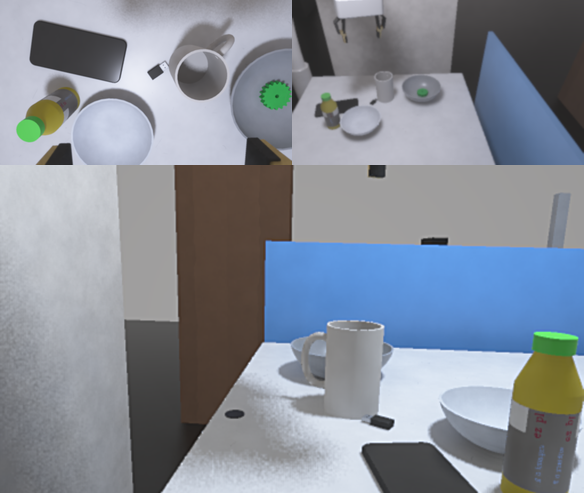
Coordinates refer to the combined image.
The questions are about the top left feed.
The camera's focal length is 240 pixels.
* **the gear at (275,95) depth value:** 404 mm
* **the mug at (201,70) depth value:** 411 mm
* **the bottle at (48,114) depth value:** 320 mm
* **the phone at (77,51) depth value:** 404 mm
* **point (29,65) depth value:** 419 mm
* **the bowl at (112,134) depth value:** 438 mm
